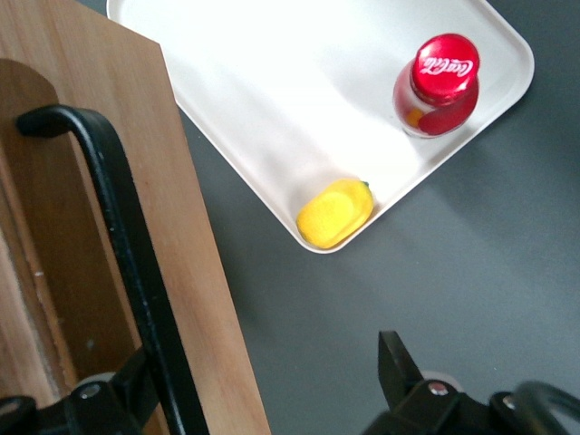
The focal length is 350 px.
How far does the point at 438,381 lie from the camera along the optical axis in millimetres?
97

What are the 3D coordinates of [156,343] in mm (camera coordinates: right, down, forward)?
(-45, 41, 113)

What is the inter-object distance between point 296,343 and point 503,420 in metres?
0.344

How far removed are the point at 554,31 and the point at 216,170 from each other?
343 mm

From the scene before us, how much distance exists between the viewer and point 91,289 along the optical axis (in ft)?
0.437

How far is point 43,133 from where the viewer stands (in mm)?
123

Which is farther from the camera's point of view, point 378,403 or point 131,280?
point 378,403

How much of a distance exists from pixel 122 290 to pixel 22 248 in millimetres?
43

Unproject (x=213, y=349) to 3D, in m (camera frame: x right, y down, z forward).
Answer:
(-0.045, 0.073, 0.192)

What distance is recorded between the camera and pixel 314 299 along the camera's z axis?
396mm

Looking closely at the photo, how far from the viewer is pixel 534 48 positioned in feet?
0.976

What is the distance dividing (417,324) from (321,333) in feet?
0.348

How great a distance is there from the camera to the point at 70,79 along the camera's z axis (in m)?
0.144

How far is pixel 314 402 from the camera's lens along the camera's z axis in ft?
1.371

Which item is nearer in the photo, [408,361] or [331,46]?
[408,361]

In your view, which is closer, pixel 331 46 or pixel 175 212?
pixel 175 212

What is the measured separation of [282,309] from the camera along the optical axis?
40.9 cm

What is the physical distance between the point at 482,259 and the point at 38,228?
0.349 meters

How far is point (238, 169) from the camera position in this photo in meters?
0.393

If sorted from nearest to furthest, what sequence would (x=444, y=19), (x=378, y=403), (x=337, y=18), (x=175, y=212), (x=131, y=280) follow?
1. (x=131, y=280)
2. (x=175, y=212)
3. (x=444, y=19)
4. (x=337, y=18)
5. (x=378, y=403)

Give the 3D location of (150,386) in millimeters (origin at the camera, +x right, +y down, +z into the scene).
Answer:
(-49, 58, 119)

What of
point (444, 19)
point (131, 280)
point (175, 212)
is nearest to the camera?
point (131, 280)

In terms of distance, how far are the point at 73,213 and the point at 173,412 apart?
0.082m
